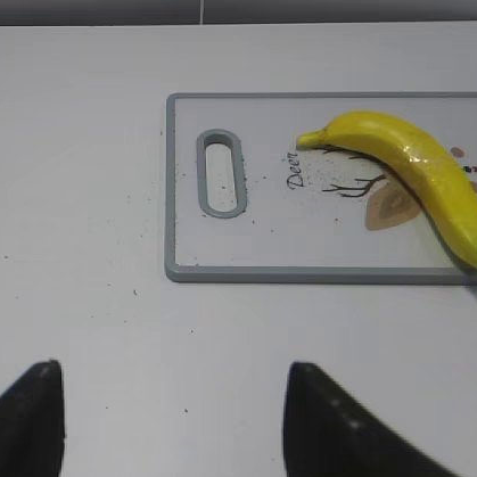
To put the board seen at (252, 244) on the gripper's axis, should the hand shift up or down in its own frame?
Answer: The gripper should go down.
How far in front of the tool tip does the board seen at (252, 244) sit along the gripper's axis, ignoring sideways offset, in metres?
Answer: 0.31 metres forward.
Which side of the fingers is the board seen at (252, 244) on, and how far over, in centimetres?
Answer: Roughly 6 centimetres to the right.
